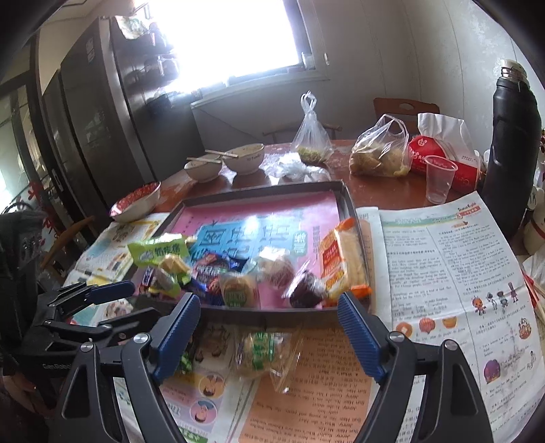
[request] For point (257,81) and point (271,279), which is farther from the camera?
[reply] point (257,81)
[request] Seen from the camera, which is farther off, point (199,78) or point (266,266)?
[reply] point (199,78)
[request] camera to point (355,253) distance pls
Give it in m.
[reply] approx. 0.192 m
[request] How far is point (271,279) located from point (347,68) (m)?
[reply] approx. 1.346 m
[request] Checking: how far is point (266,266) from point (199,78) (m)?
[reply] approx. 1.530 m
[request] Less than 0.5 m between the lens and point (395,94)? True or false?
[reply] false
